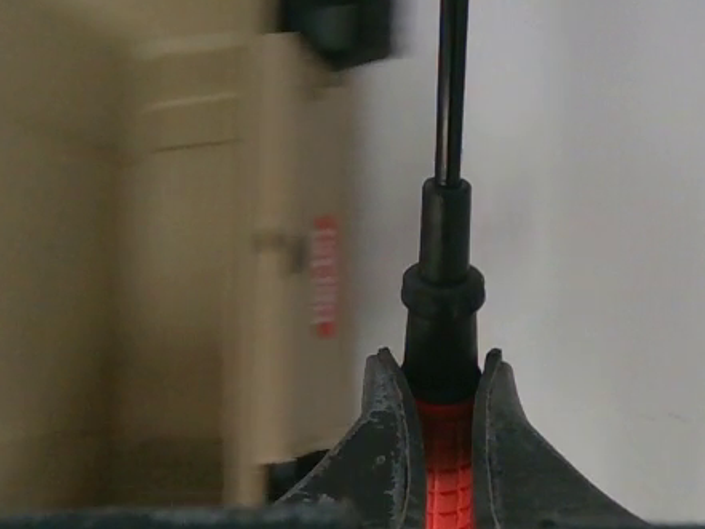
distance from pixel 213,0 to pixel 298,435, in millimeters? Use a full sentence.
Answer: Pixel 213,0 and pixel 298,435 are 330 millimeters apart.
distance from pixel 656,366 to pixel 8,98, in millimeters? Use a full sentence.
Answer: Pixel 656,366 and pixel 8,98 are 447 millimeters apart.
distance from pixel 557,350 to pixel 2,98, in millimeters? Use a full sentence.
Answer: Pixel 557,350 and pixel 2,98 are 389 millimeters apart.
